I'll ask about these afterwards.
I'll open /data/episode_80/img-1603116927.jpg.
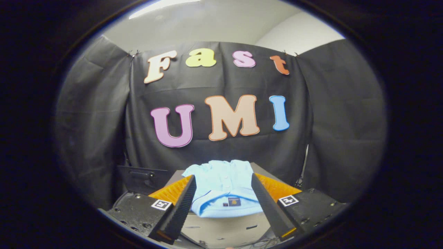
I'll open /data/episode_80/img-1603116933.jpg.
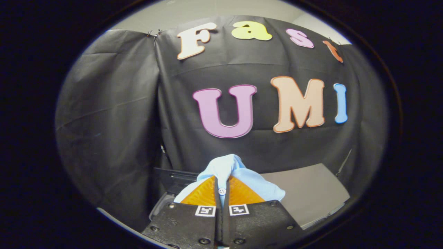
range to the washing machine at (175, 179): 42.1 cm
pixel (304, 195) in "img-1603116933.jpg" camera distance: 33.8 cm
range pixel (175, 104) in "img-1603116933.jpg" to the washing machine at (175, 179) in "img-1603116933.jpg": 44.7 cm
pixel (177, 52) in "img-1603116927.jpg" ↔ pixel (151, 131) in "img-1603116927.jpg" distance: 74.8 cm
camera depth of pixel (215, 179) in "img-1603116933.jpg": 11.9 cm
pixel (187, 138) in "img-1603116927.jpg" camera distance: 69.1 cm
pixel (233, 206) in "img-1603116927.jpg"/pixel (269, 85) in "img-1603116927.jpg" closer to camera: pixel (233, 206) in "img-1603116927.jpg"
